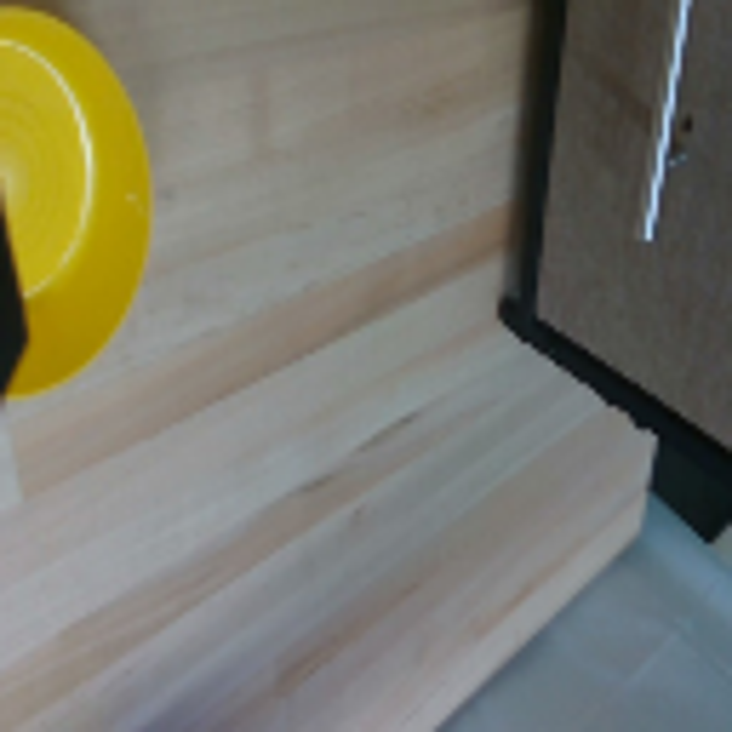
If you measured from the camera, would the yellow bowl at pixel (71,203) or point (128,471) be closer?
The yellow bowl at pixel (71,203)
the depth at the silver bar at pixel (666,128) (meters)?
Approx. 0.456 m
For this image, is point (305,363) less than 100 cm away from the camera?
Yes
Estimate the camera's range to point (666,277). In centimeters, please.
Approx. 48.8 cm
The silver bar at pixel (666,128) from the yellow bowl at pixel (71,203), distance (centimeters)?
Approx. 35.7 cm
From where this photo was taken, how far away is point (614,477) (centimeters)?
Approx. 82.1 cm
